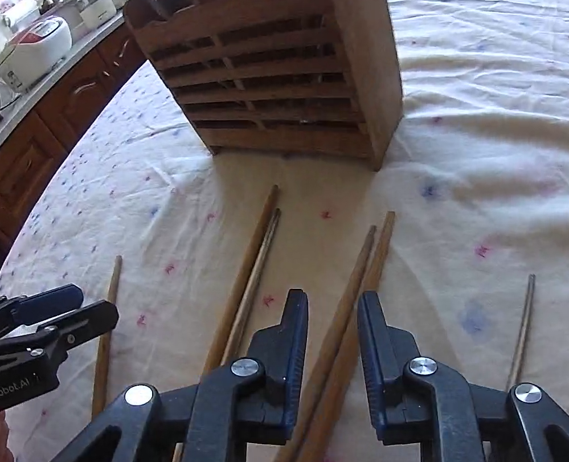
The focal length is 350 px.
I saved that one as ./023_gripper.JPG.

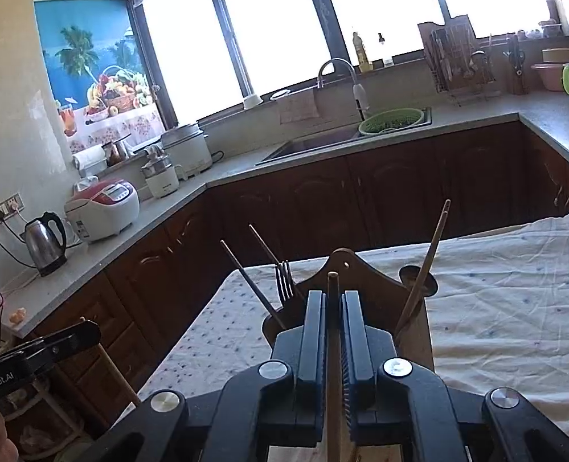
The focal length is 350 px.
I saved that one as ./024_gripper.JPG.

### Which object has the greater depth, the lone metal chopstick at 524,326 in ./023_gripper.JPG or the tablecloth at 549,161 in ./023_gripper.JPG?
tablecloth

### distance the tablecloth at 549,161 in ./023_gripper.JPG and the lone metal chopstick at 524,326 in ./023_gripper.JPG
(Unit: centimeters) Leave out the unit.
9.9

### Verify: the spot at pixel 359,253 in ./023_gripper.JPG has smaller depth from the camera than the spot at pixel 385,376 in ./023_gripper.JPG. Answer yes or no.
no

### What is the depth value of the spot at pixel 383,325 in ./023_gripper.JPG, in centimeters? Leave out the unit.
9.8

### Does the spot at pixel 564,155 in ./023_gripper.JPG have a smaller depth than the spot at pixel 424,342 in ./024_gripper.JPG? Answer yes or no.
yes

